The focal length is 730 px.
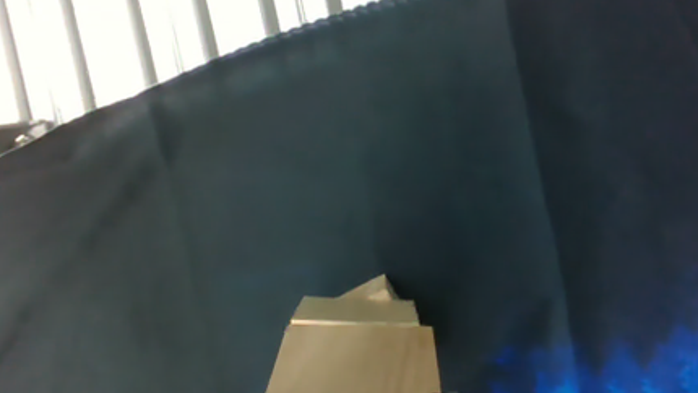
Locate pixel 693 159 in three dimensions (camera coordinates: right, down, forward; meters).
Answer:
(0.206, -0.022, 0.435)

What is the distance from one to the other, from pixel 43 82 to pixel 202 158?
0.10 meters

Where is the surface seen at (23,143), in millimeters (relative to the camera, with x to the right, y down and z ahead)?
(-194, -31, 444)

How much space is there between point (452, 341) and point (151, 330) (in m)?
0.18

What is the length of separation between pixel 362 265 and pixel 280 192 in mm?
67

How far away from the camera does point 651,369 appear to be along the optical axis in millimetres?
441

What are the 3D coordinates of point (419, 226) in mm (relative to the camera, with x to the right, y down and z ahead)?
(43, 18, 443)

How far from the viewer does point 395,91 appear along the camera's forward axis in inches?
17.33

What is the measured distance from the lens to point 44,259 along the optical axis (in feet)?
1.48

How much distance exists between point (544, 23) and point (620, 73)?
0.179ft

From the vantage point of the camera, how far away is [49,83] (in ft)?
1.47

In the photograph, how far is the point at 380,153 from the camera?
1.451 ft

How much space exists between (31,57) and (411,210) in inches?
9.69

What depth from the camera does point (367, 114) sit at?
1.448 feet

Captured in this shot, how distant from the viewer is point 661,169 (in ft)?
1.43

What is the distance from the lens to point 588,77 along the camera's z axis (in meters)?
0.44

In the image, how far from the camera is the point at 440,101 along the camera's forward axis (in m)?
0.44

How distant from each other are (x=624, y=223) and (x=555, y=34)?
12.0 centimetres
